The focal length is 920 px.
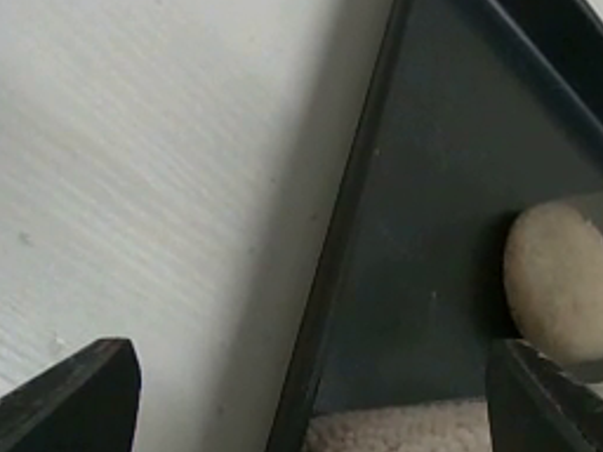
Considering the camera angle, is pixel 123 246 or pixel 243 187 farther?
pixel 243 187

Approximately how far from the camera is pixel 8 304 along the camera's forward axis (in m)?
0.202

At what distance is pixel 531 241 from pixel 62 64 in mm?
182

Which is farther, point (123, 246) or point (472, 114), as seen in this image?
point (472, 114)

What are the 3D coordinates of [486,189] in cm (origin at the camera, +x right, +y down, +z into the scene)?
(7.0, -1.4, 34.4)

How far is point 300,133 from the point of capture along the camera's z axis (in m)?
0.279

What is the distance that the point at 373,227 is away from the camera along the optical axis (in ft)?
0.958

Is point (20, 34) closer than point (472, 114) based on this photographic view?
Yes

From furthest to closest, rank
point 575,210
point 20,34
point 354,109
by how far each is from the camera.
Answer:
point 575,210
point 354,109
point 20,34

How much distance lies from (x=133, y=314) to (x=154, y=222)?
0.025 metres

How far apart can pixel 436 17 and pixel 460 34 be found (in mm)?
14

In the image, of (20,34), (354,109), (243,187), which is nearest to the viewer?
(20,34)

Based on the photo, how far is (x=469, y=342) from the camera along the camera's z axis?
0.317 meters

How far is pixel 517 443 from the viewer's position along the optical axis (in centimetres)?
12.0

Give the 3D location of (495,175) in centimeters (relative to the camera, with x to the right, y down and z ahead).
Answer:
(7.5, -1.9, 35.0)

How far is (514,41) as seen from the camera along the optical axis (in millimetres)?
381

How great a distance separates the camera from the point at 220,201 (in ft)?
0.823

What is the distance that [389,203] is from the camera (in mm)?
300

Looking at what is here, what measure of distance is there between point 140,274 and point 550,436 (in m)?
0.145

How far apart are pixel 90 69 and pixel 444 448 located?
0.410ft

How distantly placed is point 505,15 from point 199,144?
18.0 cm

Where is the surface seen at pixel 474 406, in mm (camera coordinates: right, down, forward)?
(42, 44, 220)

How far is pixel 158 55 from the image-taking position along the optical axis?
24.6 cm
